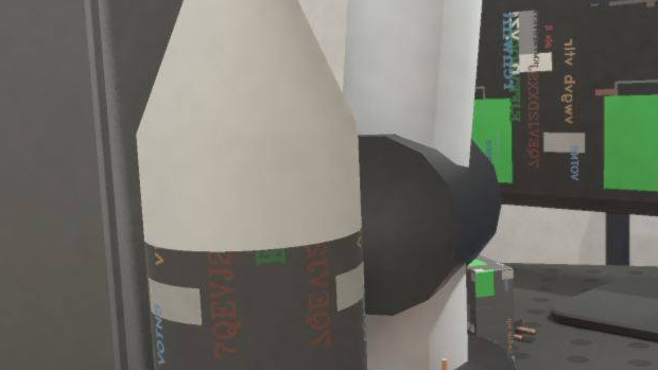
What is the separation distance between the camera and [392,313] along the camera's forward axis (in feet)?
1.506

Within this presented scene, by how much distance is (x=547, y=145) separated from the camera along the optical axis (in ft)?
2.529

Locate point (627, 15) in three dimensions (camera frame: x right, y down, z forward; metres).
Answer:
(0.245, -0.139, 0.704)

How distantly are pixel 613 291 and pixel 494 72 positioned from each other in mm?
227

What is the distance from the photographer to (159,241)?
0.277 m

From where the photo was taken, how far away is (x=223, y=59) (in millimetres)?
268

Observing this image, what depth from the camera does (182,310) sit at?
0.273 metres

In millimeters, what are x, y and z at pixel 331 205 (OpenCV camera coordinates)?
(1, 6, 275)

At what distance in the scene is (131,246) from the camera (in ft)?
1.442

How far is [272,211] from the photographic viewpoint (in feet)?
0.867

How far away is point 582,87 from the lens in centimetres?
74.0

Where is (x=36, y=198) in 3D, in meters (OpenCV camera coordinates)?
(-0.143, 0.007, 0.420)

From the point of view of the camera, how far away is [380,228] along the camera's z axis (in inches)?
17.94
